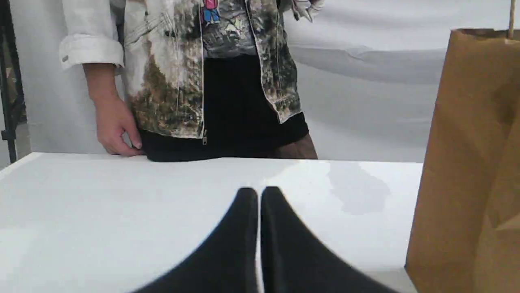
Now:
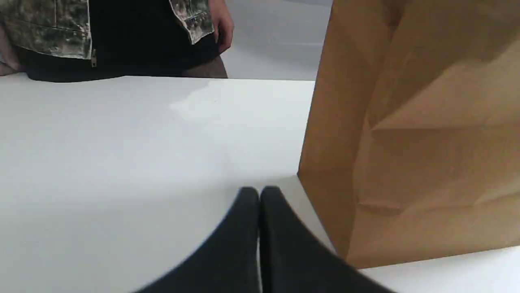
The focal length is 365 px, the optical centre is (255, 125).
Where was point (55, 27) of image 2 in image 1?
[176, 113]
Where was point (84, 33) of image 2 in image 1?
[199, 117]
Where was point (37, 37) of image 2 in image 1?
[161, 122]
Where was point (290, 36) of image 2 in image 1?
[383, 111]
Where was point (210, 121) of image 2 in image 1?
[308, 200]
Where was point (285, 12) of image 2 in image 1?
[377, 89]
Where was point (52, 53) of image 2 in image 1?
[172, 135]
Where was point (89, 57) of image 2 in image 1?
[201, 136]
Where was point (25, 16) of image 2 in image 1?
[153, 105]
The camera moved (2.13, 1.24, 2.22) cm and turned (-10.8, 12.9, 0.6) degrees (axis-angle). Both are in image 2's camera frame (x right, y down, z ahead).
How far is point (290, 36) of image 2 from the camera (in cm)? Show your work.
In image 1: (383, 111)
Lens distortion: small
With the camera's turn undone = (383, 111) rotated by (10.8, -12.9, -0.6) degrees = (297, 42)
Shift in x = 297 - 290 = 7 px, too small to triangulate
Depth: about 102.7 cm
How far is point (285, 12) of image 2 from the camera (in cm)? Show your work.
In image 1: (377, 89)
Lens distortion: small
With the camera's turn undone = (377, 89) rotated by (10.8, -12.9, -0.6) degrees = (292, 20)
Shift in y = 20 - 12 = 8 px, too small to triangulate
Depth: about 98.6 cm
